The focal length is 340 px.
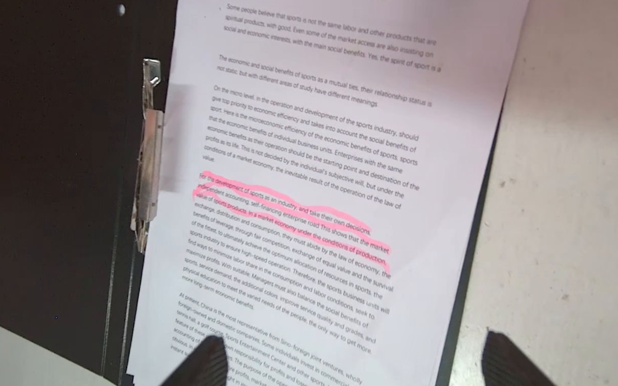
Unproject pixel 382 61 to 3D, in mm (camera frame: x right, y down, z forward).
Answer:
(44, -73, 193)

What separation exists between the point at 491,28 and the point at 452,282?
0.134 metres

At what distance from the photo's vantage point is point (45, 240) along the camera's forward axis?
1.067ft

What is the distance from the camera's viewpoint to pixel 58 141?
0.306 metres

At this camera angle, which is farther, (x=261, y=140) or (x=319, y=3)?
(x=261, y=140)

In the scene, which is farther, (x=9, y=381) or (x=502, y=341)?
(x=9, y=381)

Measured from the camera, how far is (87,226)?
0.996 ft

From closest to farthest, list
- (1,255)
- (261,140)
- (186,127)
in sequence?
1. (261,140)
2. (186,127)
3. (1,255)

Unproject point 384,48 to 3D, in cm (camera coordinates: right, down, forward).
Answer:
(4.5, -8.0, 19.1)

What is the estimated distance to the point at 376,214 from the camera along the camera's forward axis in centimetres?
20.6

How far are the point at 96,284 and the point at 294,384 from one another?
0.179m

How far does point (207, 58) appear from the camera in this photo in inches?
9.44

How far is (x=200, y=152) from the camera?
0.824ft

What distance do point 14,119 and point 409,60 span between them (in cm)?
33.8

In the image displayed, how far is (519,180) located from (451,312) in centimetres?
8.0

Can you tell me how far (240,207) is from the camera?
0.243 meters

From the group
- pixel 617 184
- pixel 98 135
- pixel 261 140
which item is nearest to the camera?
pixel 617 184

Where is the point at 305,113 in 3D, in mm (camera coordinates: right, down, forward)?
(-1, -48, 216)

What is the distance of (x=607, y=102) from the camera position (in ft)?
0.493

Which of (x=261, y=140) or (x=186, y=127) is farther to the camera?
(x=186, y=127)

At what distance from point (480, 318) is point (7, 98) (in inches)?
16.02

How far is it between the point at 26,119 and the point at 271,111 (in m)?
0.233

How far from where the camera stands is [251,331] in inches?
9.90
